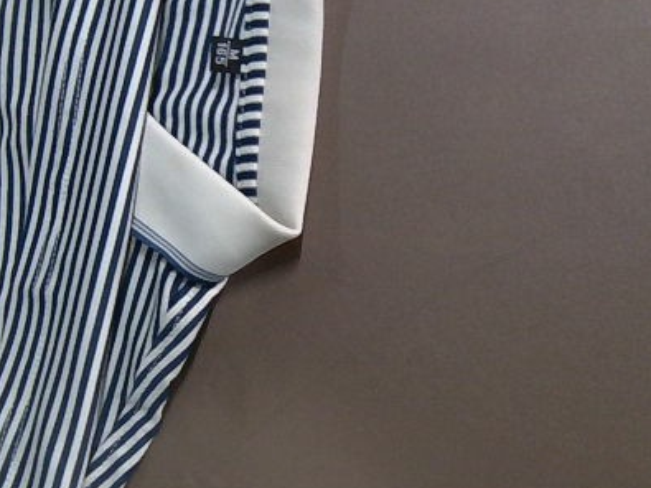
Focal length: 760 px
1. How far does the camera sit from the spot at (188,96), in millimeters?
It's 318 millimeters away.
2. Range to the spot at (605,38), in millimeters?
277 millimeters.
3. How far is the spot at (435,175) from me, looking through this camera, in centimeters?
Close to 28.6 centimeters.
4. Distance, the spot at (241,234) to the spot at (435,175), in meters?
They're about 0.076 meters apart.
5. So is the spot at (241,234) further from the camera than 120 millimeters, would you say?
yes
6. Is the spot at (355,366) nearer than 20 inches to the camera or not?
yes
